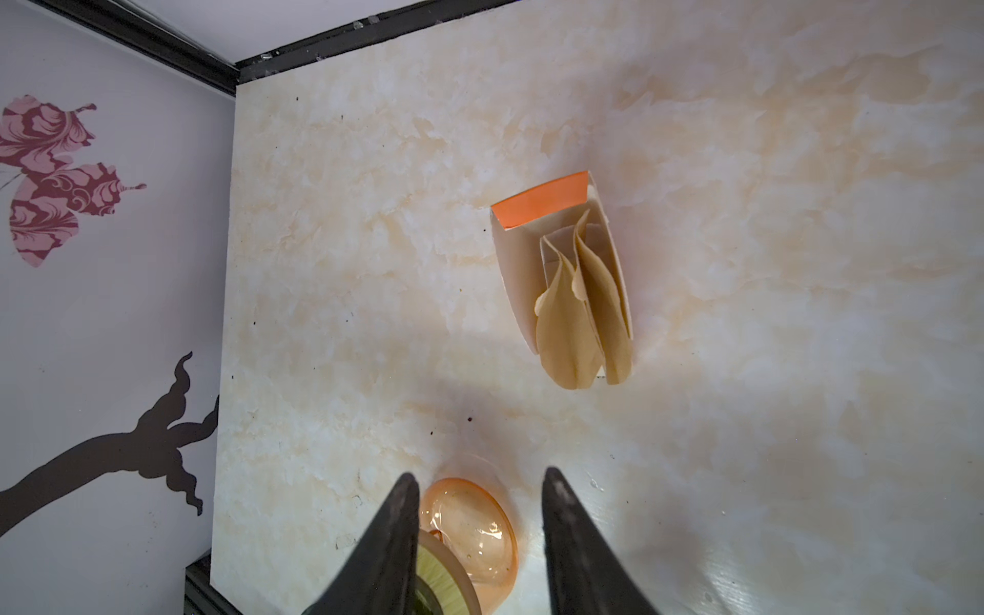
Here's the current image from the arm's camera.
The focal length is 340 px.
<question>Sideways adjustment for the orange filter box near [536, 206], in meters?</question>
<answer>0.033m to the right</answer>
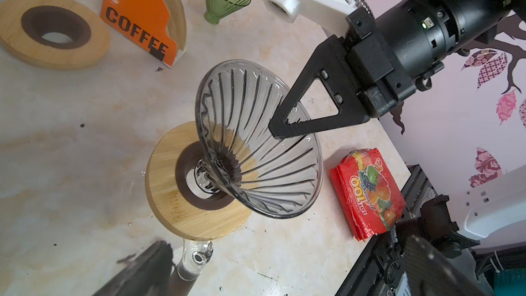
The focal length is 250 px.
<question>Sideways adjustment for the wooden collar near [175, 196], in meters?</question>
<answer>0.085m to the left</answer>
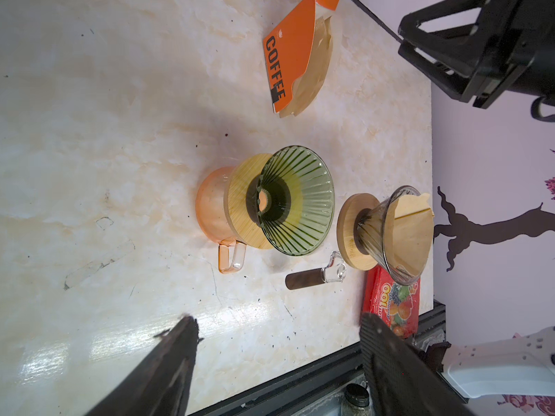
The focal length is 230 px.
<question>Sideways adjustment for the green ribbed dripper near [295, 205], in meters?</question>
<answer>0.024m to the right</answer>
